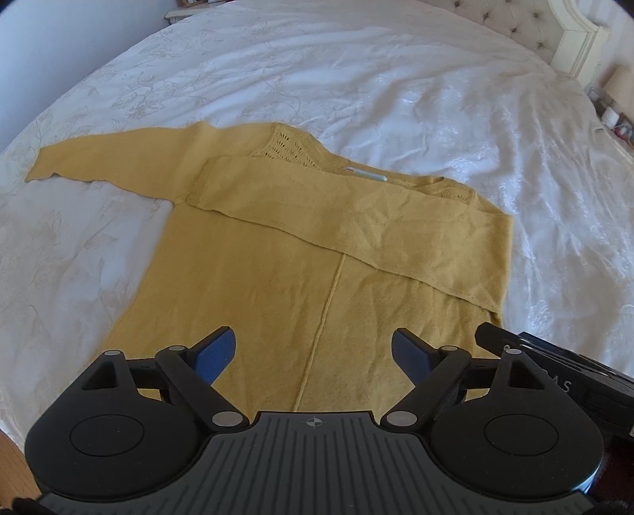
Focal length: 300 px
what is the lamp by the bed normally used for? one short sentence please it's used to light up the area beside the bed.
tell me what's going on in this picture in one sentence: a mustard yellow sweater is laid out on a bed with a white bedspread, one sleeve folded across it and the other stretched out, with a black gripper in the foreground.
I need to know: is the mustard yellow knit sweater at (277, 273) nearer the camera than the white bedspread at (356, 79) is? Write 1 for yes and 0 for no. 1
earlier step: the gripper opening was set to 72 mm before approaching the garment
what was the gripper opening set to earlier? 72 mm
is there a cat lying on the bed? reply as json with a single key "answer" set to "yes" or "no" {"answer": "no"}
